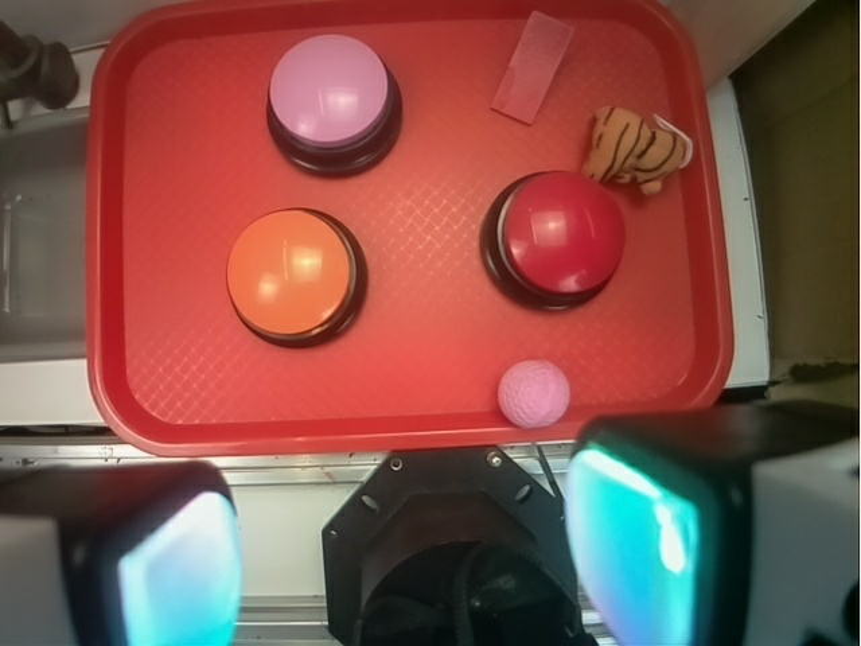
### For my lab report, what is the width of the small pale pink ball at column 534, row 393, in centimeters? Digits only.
4.2

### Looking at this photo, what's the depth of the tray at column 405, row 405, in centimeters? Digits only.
28.6

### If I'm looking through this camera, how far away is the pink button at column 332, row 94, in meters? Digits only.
0.259

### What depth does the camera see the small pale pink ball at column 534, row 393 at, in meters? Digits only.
0.252

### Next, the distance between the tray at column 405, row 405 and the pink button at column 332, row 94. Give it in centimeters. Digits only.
19.5

